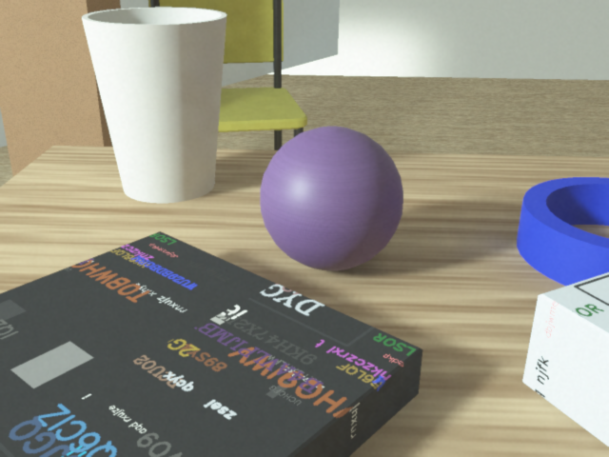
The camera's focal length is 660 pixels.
Q1. Which sits closer to the camera, pixel (x=278, y=383) or pixel (x=352, y=120), in this frame? Use a full sentence.
A1. Depth-wise, of pixel (x=278, y=383) and pixel (x=352, y=120), the nearer is pixel (x=278, y=383).

Q2. Can you tell if the cup seen at (x=161, y=96) is closer to the camera than the ball seen at (x=331, y=198)? (yes/no)
A2. No

Q3. Pixel (x=415, y=189) is it farther from camera than pixel (x=401, y=352)? (yes/no)
A3. Yes

Q4. Which is closer: pixel (x=511, y=100), pixel (x=367, y=344)? Use a full sentence.
A4. Out of pixel (x=511, y=100) and pixel (x=367, y=344), closest to the camera is pixel (x=367, y=344).

Q5. Please report the distance between the lens and pixel (x=563, y=212). Use millimetres. Use a full sentence.
A5. Pixel (x=563, y=212) lies at roughly 359 mm from the camera.

